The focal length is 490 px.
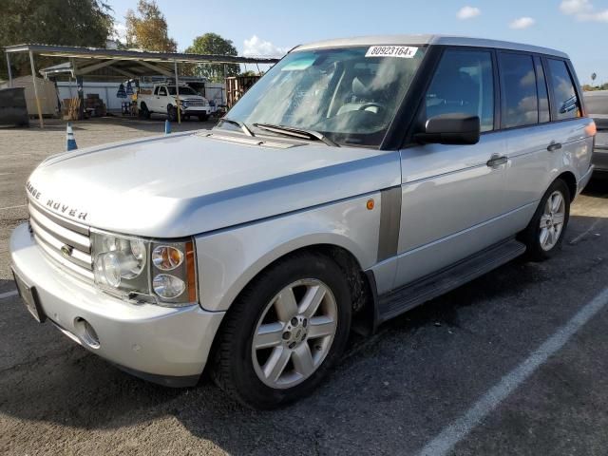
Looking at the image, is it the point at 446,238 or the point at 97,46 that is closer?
the point at 446,238

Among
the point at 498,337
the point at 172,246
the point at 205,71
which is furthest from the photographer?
the point at 205,71

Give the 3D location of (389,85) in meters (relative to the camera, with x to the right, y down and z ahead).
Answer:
(0.53, -0.88, 3.03)

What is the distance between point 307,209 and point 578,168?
363 centimetres

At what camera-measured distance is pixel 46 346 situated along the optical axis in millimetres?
3105

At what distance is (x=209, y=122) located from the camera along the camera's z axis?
2814cm

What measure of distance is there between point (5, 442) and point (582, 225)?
20.5 ft

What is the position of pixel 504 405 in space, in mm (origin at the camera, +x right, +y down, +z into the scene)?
(1068, 942, 2613)

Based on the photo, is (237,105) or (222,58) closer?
(237,105)

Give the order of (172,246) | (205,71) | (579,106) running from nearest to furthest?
(172,246) < (579,106) < (205,71)

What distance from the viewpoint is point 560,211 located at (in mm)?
4816

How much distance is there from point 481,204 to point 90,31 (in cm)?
4012

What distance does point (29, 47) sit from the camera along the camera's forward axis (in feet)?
65.5

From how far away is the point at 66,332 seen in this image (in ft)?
7.78

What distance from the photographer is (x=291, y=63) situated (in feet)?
12.4

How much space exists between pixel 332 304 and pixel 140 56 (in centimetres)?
2312

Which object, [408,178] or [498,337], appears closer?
[408,178]

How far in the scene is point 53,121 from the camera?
1027 inches

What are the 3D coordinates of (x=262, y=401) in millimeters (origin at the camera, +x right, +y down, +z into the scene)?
(-206, 865, 2453)

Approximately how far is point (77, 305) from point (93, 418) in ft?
2.23

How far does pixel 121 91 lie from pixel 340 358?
35163mm

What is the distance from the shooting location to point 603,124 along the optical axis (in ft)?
24.2

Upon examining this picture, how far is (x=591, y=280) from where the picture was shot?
170 inches
